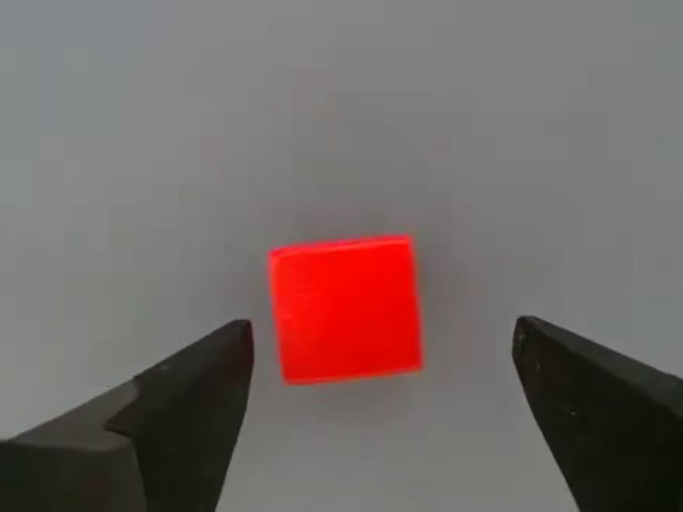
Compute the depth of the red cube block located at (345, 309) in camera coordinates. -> 10.1 centimetres
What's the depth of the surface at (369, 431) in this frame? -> 12.8 centimetres
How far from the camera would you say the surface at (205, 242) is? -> 12.1 centimetres
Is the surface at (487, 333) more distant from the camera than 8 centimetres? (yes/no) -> yes
